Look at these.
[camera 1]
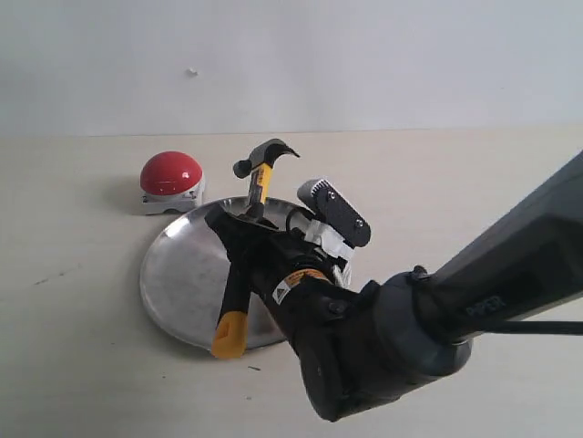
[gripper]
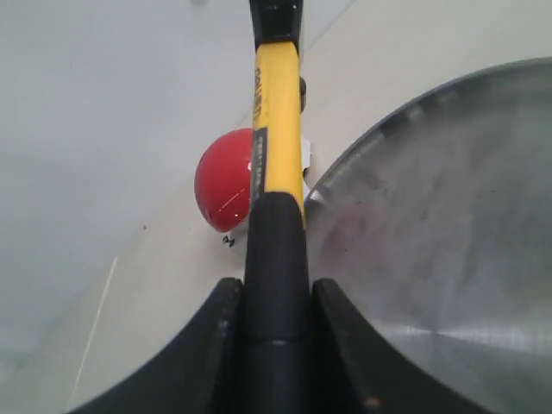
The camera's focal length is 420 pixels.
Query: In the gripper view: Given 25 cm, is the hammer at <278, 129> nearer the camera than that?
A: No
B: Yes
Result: B
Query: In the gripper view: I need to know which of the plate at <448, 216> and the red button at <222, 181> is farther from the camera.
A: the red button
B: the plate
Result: A
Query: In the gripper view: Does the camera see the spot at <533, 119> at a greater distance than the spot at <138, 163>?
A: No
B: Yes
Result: A
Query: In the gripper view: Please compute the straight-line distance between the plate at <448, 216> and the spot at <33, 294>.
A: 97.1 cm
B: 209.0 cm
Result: A
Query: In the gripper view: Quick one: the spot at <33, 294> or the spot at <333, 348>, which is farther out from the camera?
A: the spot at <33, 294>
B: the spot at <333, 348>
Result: A
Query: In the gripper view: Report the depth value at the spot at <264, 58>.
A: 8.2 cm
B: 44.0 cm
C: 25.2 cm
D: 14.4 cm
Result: D
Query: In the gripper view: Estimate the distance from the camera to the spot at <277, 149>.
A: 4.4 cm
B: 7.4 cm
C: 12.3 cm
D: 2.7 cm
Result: C
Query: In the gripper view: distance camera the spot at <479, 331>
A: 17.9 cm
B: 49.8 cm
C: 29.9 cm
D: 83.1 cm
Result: A
